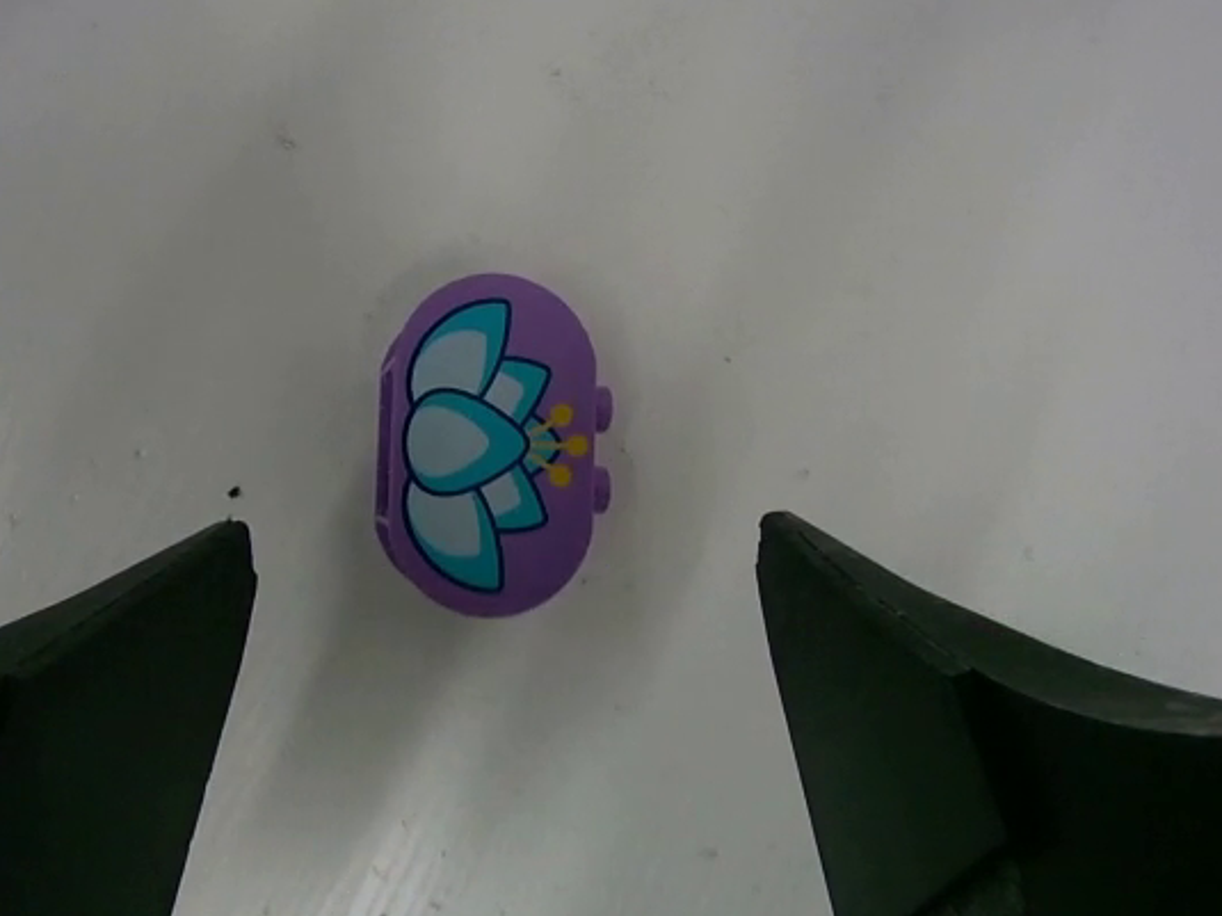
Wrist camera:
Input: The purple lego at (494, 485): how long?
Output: 6.2 cm
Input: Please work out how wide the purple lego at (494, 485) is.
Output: 4.0 cm
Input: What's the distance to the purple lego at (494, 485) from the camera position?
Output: 16.4 cm
